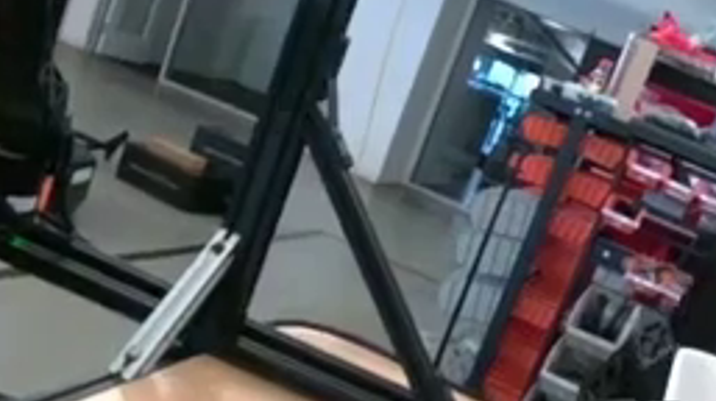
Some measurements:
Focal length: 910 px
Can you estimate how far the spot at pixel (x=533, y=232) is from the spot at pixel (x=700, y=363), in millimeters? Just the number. 2278
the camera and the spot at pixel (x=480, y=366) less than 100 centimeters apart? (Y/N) N.
